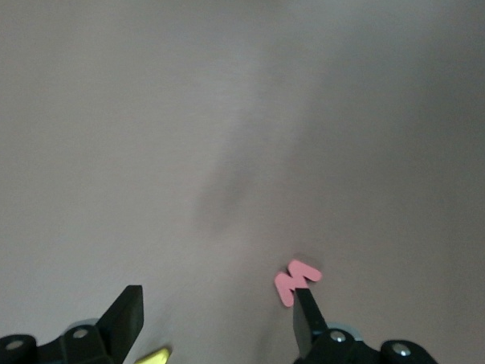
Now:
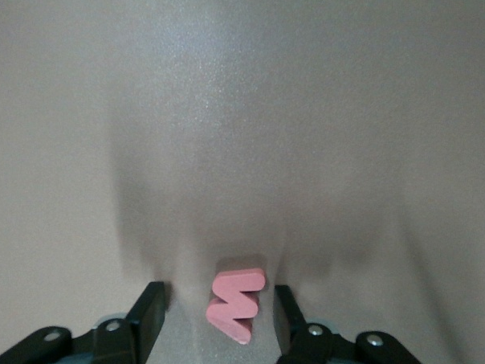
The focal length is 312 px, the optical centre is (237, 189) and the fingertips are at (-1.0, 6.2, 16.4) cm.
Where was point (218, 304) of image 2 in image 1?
[286, 276]
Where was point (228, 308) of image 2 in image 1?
[291, 280]
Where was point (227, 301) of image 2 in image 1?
[292, 277]
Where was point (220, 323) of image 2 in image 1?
[281, 288]
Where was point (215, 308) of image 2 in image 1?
[282, 278]
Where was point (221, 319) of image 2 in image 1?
[283, 286]
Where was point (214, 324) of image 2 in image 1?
[277, 288]
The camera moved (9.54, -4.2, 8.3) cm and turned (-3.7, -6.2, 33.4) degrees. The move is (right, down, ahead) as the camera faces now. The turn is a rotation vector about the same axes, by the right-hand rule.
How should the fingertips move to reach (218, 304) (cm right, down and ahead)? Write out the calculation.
Match in image 1: (286, 276)
Lens distortion: small
Without the rotation = (286, 276) rotated by (3.7, 6.2, -33.4) degrees = (354, 207)
Shift in x = 354 - 218 = 136 px
Pixels from centre = 354 - 237 = 117 px
Depth = (focal length * move right - pixels from centre * move ahead) / shift = (312 * 9.54 - 117 * 8.3) / 136 = (2976.48 - 971.1) / 136 = 2005.38 / 136 = 14.7 cm
Right of the camera = (x - centre x) * depth / focal length = (218 - 237) * 14.7 / 312 = -0.9 cm
Down from the camera = (y - centre y) * depth / focal length = (304 - 189) * 14.7 / 312 = 5.4 cm
Offset = (right, down, depth) - fingertips = (-0.9, 5.4, 14.7) - (-1.0, 6.2, 16.4) = (0.1, -0.8, -1.7) cm
Between the fingers? yes
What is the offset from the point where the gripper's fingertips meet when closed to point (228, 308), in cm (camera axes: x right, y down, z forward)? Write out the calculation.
Match in image 1: (291, 280)
Lens distortion: small
Without the rotation = (291, 280) rotated by (3.7, 6.2, -33.4) degrees = (361, 207)
Shift in x = 361 - 228 = 133 px
Pixels from centre = 361 - 237 = 124 px
Depth = (focal length * move right - pixels from centre * move ahead) / shift = (312 * 9.54 - 124 * 8.3) / 133 = (2976.48 - 1029.2) / 133 = 1947.28 / 133 = 14.6 cm
Right of the camera = (x - centre x) * depth / focal length = (228 - 237) * 14.6 / 312 = -0.4 cm
Down from the camera = (y - centre y) * depth / focal length = (308 - 189) * 14.6 / 312 = 5.6 cm
Offset = (right, down, depth) - fingertips = (-0.4, 5.6, 14.6) - (-1.0, 6.2, 16.4) = (0.6, -0.6, -1.8) cm
Between the fingers? yes
